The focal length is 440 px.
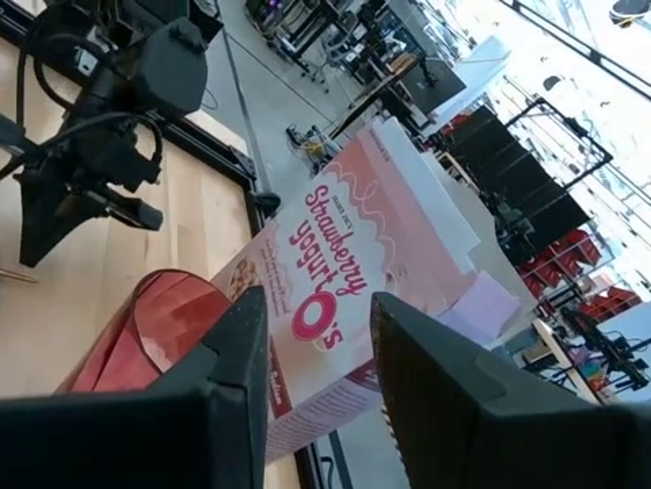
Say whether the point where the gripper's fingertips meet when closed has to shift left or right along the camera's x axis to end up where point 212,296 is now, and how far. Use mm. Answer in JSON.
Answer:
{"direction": "left", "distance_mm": 81}

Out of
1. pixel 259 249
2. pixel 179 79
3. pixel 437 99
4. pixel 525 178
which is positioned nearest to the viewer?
pixel 179 79

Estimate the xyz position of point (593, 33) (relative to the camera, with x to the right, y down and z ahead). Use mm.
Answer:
(2435, -1928, 4244)

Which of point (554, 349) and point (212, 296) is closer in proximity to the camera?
point (212, 296)

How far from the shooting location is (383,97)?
4.523m

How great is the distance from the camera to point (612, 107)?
4.263 m

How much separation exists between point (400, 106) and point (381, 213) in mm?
4318

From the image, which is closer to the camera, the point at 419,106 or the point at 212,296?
the point at 212,296

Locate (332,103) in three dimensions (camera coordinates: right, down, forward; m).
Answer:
(0.073, -1.574, 4.971)

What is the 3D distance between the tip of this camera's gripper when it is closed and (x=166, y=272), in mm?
194

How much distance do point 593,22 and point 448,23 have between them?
137.7cm

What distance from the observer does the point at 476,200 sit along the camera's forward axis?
1.188 ft

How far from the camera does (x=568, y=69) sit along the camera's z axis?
4472 millimetres

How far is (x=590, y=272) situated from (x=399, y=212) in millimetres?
4275

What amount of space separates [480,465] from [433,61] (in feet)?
15.921

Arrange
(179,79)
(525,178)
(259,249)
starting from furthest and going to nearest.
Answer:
(525,178) > (259,249) > (179,79)

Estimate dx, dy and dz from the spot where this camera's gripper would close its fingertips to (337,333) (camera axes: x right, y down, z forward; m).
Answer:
(0.008, 0.046, 0.214)

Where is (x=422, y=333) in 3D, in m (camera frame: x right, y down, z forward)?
(0.018, 0.017, 0.086)

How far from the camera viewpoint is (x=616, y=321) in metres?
3.803

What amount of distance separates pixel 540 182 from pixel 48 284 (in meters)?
3.925

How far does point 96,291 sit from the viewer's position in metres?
0.410

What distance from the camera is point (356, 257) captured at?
0.348m

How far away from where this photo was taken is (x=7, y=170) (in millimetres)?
330

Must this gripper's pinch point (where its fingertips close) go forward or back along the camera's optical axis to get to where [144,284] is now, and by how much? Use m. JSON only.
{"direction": "forward", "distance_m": 0.152}

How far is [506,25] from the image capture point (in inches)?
184.91

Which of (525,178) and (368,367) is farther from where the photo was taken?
(525,178)

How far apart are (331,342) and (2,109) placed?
461 millimetres
